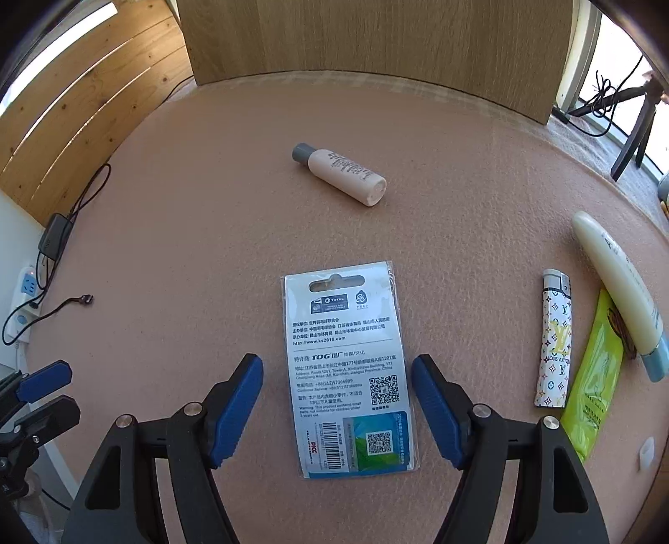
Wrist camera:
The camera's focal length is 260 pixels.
> Is the packet @ (349, 368)'s width under 2.9 inches?
A. Yes B. No
A.
> Work out how far the packet @ (349, 368) is from the camera's viewpoint.
A. 2.6 inches B. 4.6 inches
B.
> Measure the straight-line distance from the mat @ (460, 201) to the packet @ (349, 368).
A. 2.6 inches B. 5.0 inches
B.
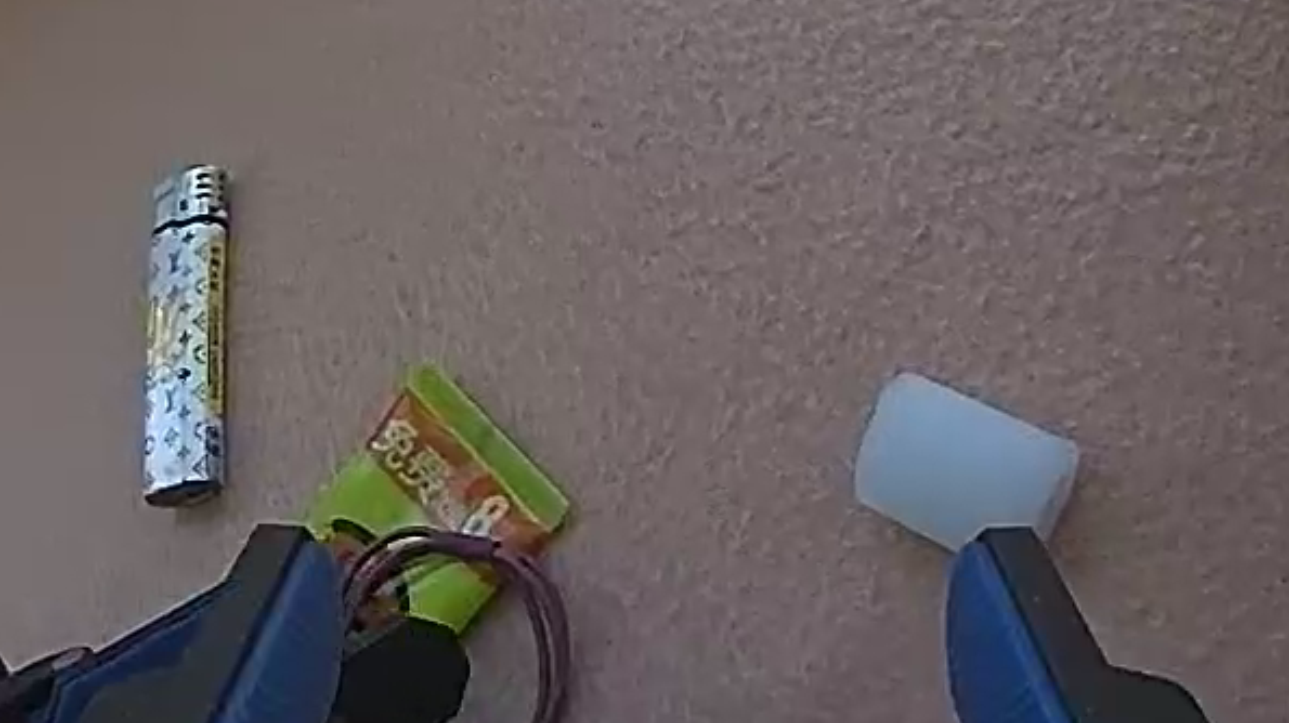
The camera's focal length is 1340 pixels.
> Is the white cap @ (962, 464)'s width under 0.4 inches?
A. No B. Yes
A.
> Work out how far the white cap @ (962, 464) is from the camera's viewpoint.
A. 3.4 inches B. 7.2 inches
B.
